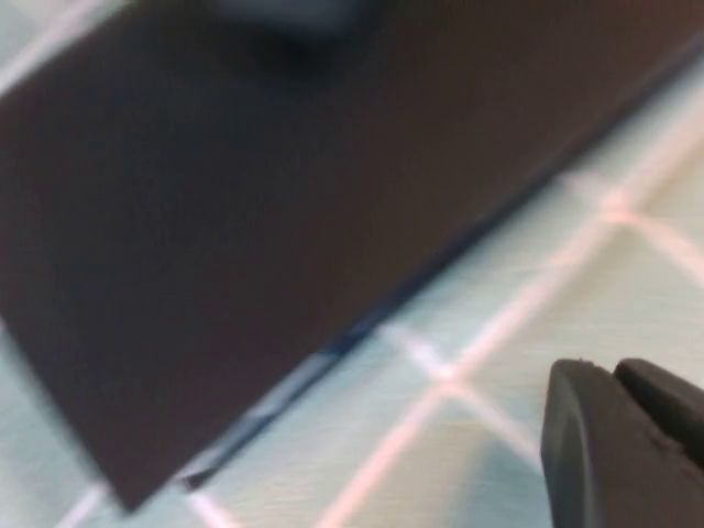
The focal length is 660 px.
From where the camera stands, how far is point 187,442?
10.9 centimetres

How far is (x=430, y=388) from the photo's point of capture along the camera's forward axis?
0.463ft

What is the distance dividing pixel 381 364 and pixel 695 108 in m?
0.092

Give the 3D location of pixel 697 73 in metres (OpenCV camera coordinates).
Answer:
(0.080, -0.046, 0.153)

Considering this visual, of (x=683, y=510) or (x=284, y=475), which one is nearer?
(x=683, y=510)

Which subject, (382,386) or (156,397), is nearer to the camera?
(156,397)

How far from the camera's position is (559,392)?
102mm

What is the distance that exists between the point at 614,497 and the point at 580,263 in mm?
84

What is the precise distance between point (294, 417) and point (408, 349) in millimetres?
28

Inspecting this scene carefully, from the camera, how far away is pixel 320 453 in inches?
5.49

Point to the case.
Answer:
(275, 199)

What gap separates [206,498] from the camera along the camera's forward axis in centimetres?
13.9

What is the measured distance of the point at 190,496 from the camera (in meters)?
0.139

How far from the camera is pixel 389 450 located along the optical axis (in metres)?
0.139

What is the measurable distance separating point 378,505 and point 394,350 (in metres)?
0.032

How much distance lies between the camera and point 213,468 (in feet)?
0.448

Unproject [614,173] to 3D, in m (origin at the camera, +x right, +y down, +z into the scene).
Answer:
(0.060, -0.022, 0.149)

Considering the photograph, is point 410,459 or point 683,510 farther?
point 410,459
